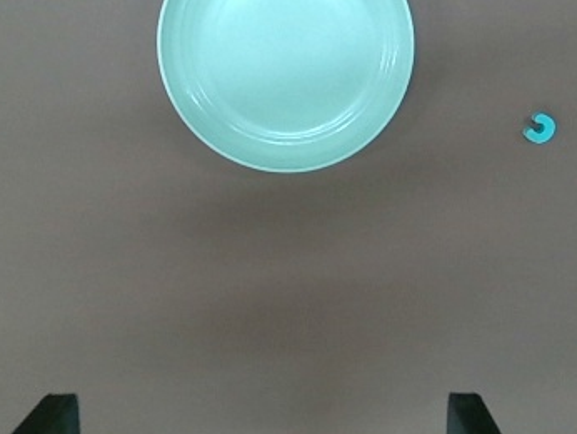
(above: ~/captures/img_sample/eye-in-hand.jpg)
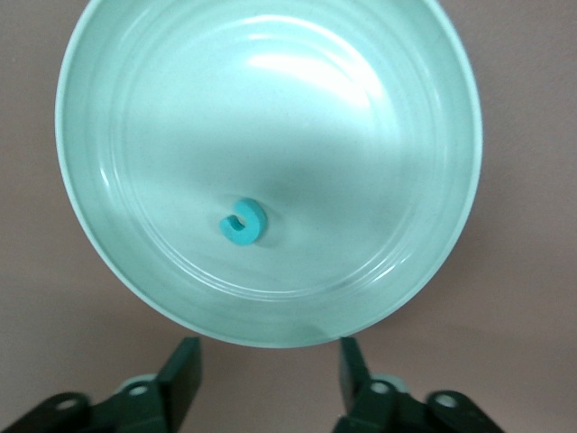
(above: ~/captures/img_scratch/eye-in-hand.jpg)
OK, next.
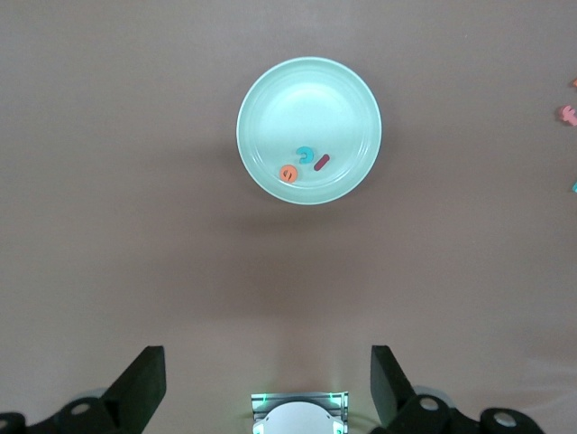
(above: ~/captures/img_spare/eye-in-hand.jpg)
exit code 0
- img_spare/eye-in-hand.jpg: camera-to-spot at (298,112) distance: 48.5 cm
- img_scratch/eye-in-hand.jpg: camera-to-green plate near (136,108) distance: 17.4 cm
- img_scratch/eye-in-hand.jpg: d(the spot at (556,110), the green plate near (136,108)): 20.5 cm
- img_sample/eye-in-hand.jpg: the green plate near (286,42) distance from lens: 50.6 cm
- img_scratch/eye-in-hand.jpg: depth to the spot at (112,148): 17.7 cm
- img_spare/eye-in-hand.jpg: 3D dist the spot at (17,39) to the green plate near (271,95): 33.7 cm
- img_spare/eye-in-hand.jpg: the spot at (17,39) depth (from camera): 45.3 cm
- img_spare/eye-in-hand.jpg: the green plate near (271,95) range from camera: 47.4 cm
